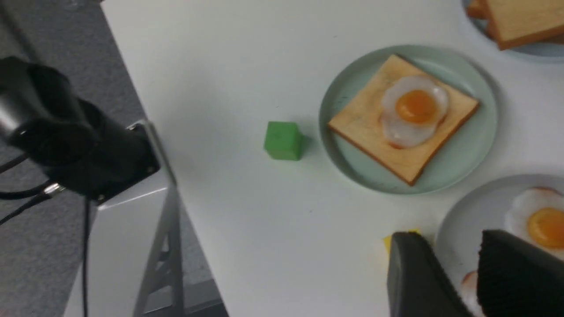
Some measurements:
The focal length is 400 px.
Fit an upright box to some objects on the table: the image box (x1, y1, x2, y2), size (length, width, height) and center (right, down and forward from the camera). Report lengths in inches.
light green plate: [319, 45, 498, 195], [7.3, 6.9, 0.7], [5.4, -1.8, 17.7] in
green cube: [264, 122, 303, 161], [1.5, 1.4, 1.4], [0.2, -0.7, 18.5] in

